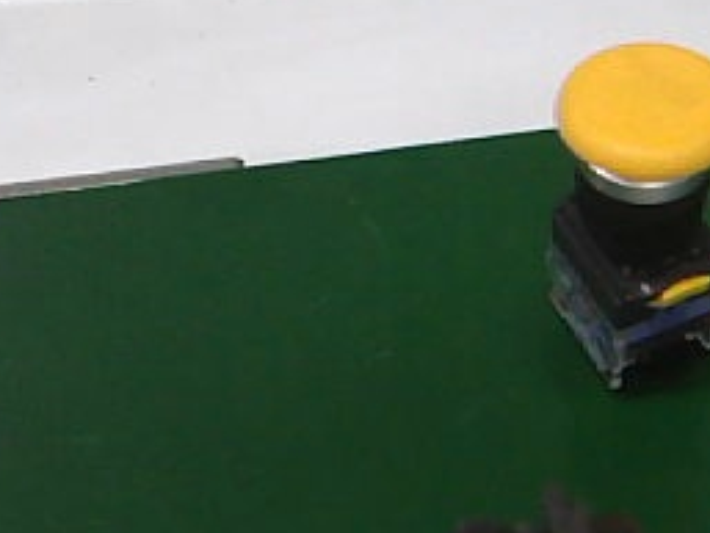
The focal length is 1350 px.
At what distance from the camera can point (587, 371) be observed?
318 mm

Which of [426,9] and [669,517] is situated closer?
[669,517]

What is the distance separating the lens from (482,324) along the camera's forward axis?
332 mm

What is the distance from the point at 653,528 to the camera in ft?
0.951

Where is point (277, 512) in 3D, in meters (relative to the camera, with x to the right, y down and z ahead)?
(-0.017, 0.055, 0.304)

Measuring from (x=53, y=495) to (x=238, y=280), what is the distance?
70mm

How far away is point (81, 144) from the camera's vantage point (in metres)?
0.487

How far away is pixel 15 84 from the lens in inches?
20.13

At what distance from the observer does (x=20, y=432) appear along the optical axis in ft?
1.076

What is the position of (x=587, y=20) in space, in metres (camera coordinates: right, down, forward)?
(0.087, -0.092, 0.503)

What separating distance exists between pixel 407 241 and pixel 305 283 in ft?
0.093

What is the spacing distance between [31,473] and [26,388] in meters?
0.025

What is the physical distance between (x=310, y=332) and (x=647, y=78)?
114 millimetres

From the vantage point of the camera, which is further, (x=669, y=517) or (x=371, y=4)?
(x=371, y=4)

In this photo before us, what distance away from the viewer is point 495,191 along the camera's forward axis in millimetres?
359

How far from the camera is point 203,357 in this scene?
0.336m

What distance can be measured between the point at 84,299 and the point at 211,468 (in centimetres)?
6.4

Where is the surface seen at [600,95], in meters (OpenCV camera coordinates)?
(0.048, -0.034, 0.261)

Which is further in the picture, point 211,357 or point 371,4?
point 371,4

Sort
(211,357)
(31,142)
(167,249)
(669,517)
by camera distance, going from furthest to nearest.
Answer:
(31,142) → (167,249) → (211,357) → (669,517)

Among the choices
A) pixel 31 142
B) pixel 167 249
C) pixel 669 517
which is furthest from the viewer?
pixel 31 142

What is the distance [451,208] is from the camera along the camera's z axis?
35.7 cm

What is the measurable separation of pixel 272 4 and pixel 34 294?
0.208 metres
